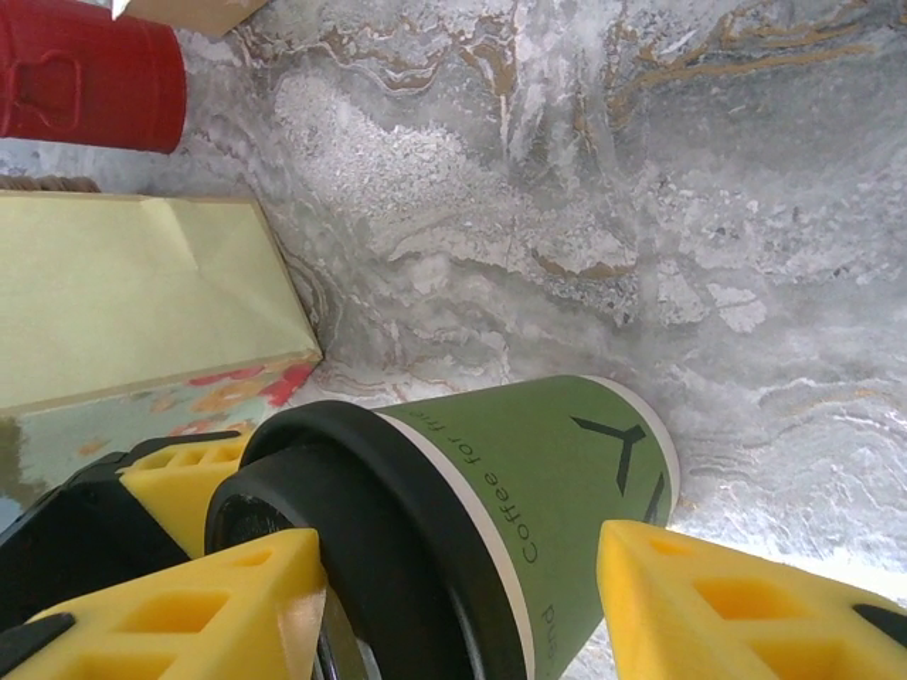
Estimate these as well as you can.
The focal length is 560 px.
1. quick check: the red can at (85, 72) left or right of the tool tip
left
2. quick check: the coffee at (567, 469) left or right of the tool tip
right
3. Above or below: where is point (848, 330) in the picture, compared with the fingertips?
above
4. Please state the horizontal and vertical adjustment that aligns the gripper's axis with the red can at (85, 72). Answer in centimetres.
22 to the left, 8 up
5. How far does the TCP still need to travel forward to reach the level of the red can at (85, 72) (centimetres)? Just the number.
30
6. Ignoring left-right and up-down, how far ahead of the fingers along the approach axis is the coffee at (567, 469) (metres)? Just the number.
0.03
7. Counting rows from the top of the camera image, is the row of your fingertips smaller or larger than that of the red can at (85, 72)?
larger
